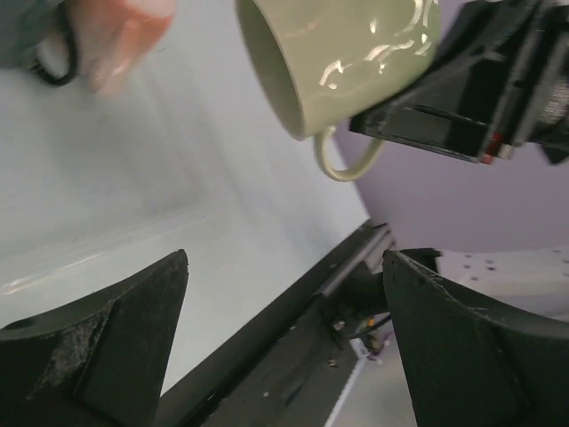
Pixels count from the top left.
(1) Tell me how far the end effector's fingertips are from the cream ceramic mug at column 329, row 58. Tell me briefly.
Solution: approx 10 centimeters
